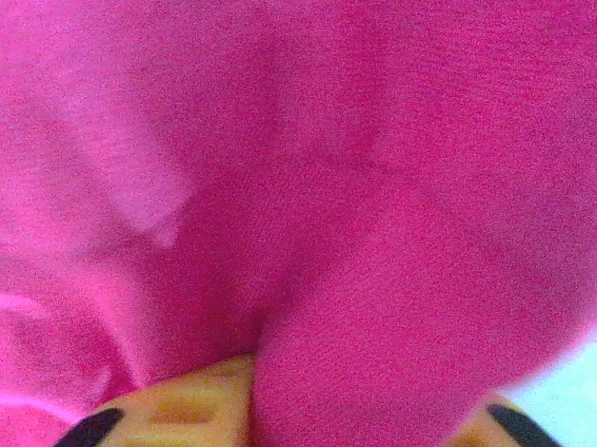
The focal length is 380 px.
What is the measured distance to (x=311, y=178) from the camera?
7.4 centimetres

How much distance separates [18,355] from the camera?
0.275ft

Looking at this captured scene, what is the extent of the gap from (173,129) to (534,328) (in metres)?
0.073

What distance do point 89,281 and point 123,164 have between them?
0.028m

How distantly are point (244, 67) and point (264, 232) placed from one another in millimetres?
31

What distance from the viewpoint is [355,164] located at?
0.074m

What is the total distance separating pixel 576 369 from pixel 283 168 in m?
0.082

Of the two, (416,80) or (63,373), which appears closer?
(416,80)

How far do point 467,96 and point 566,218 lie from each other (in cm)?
2.5

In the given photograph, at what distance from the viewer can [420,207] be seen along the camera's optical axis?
6.8cm

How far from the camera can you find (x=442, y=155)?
2.62 inches

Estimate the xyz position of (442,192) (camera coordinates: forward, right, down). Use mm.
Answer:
(68, 26, -6)

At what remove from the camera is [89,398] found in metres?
0.090

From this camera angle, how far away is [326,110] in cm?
7.1

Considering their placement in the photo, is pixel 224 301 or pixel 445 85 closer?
pixel 445 85

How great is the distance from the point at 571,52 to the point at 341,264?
0.048 meters

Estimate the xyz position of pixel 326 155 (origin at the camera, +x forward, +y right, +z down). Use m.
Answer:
(0.074, 0.005, -0.013)

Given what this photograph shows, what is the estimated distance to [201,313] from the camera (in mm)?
82

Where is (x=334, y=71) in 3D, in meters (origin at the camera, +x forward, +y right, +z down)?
(0.067, 0.006, -0.027)

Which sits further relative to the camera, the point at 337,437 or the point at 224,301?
the point at 224,301

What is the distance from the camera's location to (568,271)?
62 millimetres
